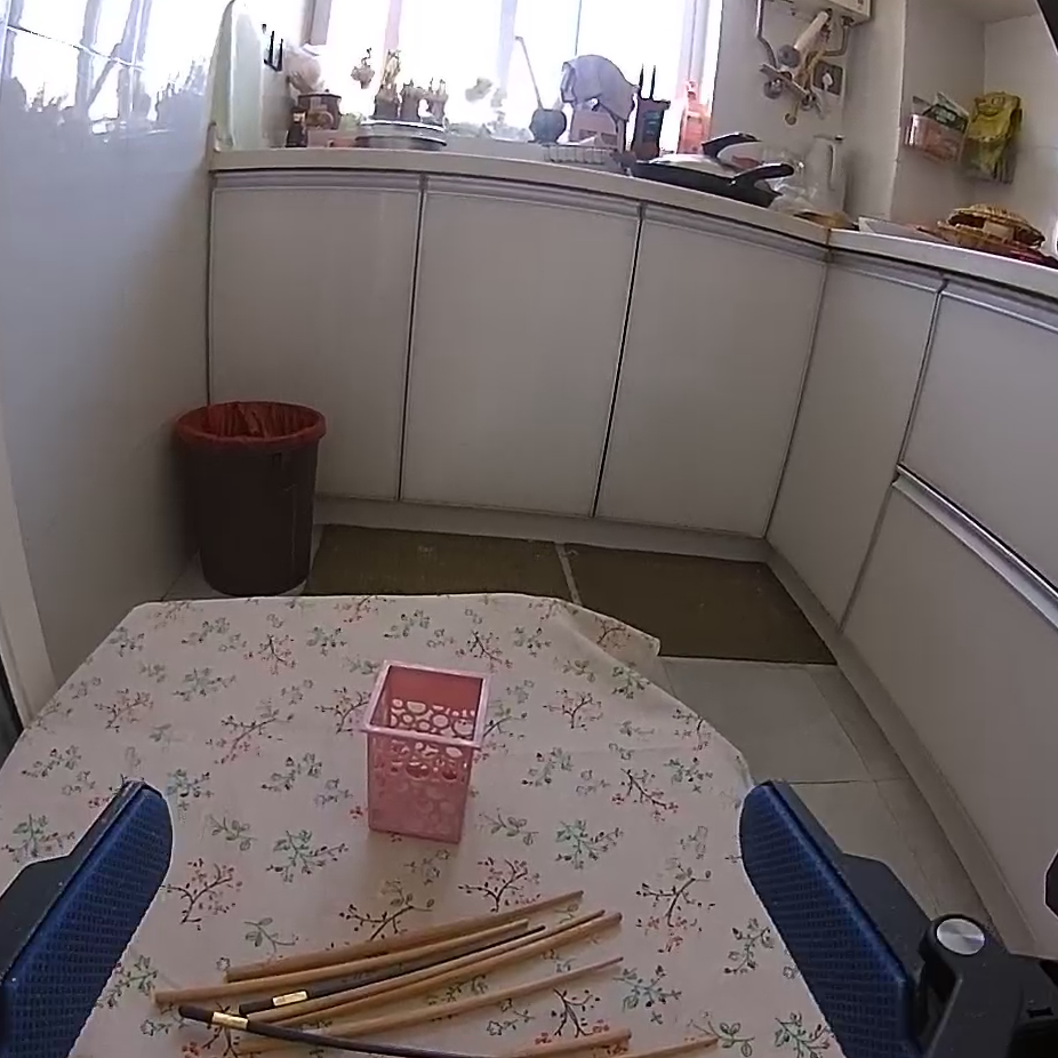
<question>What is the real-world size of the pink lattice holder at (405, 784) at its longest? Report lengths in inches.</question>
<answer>approx. 4.7 inches</answer>
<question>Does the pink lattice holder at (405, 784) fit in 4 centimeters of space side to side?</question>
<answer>no</answer>
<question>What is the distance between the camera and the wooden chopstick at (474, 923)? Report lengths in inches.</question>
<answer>approx. 16.3 inches</answer>
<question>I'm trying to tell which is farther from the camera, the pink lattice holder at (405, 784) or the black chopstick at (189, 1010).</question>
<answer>the pink lattice holder</answer>
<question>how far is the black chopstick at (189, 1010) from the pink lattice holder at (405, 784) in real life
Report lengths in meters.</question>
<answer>approx. 0.203 meters</answer>
